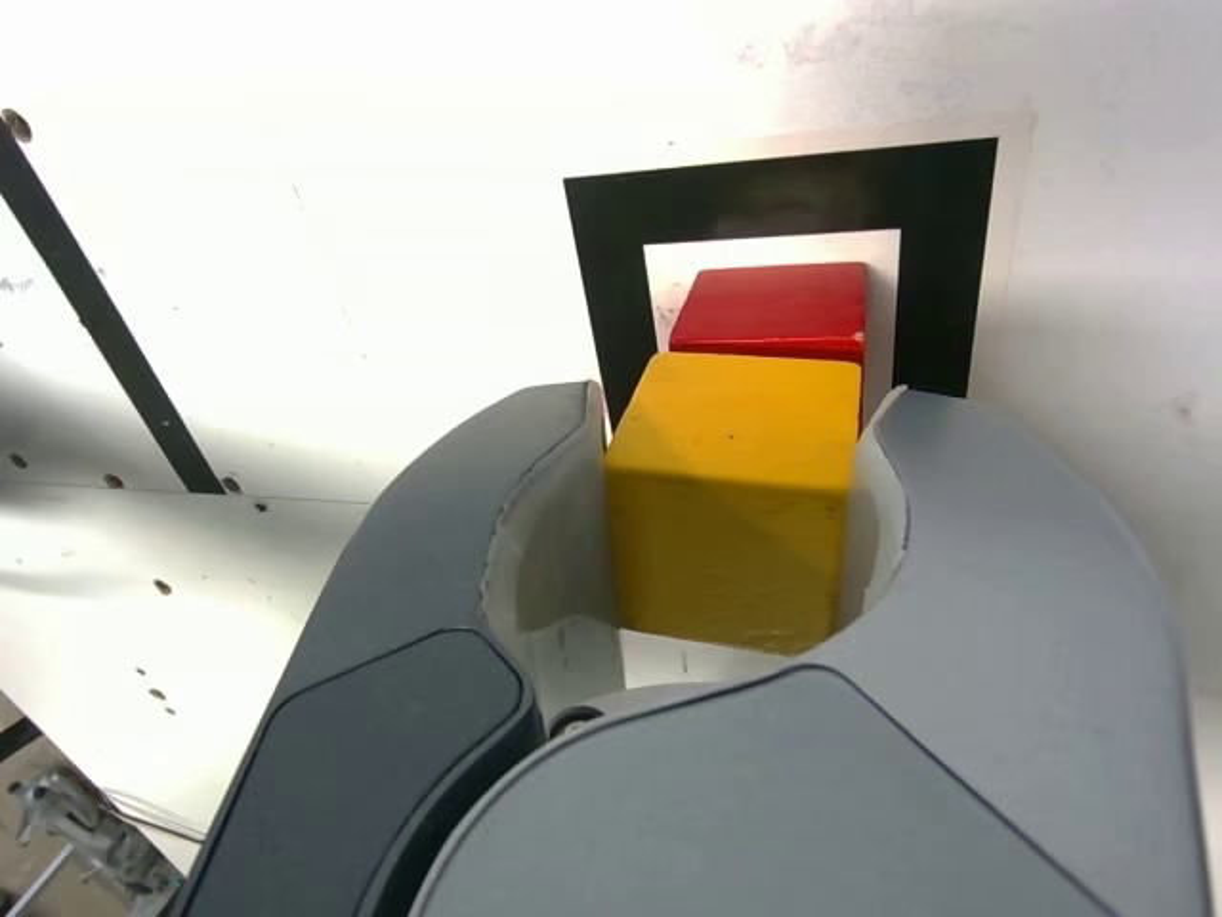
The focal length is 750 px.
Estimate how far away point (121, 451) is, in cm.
30.2
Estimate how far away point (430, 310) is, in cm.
21.9
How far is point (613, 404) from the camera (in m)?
0.222
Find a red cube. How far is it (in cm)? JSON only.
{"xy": [791, 310], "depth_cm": 16.3}
